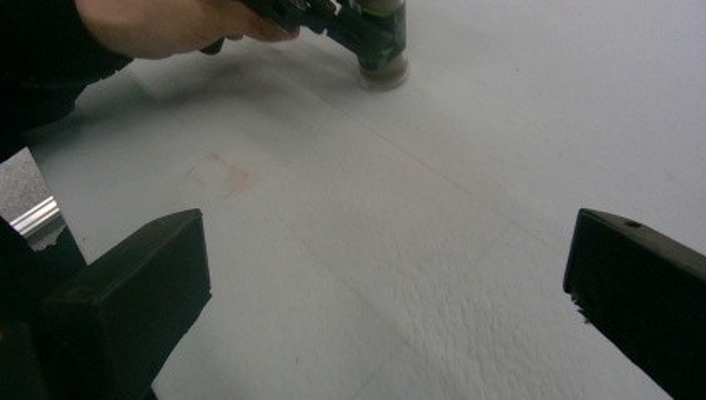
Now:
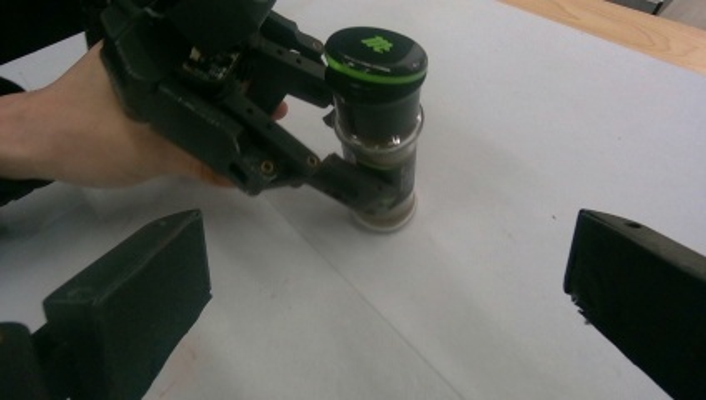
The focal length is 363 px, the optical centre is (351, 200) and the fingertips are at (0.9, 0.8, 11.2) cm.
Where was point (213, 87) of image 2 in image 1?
out of view
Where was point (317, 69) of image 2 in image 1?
out of view
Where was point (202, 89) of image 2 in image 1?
out of view
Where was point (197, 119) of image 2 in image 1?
out of view
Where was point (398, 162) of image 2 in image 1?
[392, 10]
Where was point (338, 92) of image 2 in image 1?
out of view
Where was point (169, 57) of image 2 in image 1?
out of view
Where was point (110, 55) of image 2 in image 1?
out of view
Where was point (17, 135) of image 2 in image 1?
[118, 6]
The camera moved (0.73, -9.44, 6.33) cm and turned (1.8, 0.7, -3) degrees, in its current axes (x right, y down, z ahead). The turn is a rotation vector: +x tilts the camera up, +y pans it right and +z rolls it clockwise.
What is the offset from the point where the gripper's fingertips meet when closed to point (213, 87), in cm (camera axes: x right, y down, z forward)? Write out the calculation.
Match in image 1: out of view, so can't triangulate
Depth: about 13.9 cm
Right of the camera = (x - centre x) * depth / focal length = (213 - 351) * 13.9 / 363 = -5.3 cm
Down from the camera = (y - centre y) * depth / focal length = (87 - 200) * 13.9 / 363 = -4.3 cm
Offset = (right, down, depth) - fingertips = (-5.3, -4.3, 13.9) - (0.9, 0.8, 11.2) = (-6.2, -5.1, 2.7) cm
Is that point where the fingertips would close? no
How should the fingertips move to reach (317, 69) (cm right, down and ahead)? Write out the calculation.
Match in image 1: out of view, so can't triangulate
Depth: about 18.0 cm
Right of the camera = (x - centre x) * depth / focal length = (317 - 351) * 18.0 / 363 = -1.7 cm
Down from the camera = (y - centre y) * depth / focal length = (69 - 200) * 18.0 / 363 = -6.5 cm
Offset = (right, down, depth) - fingertips = (-1.7, -6.5, 18.0) - (0.9, 0.8, 11.2) = (-2.6, -7.3, 6.8) cm
Is that point where the fingertips would close? no
